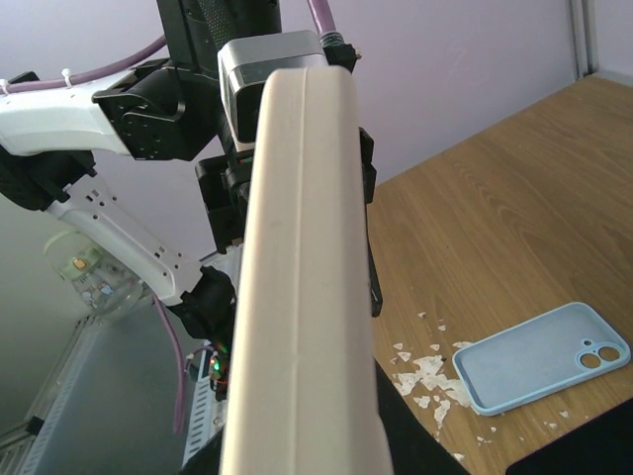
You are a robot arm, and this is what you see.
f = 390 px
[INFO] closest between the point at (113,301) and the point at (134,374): The point at (134,374).
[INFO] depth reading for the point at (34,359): 103.0 cm.
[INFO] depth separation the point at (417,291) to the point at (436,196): 13.0 cm.
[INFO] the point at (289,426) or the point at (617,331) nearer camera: The point at (289,426).
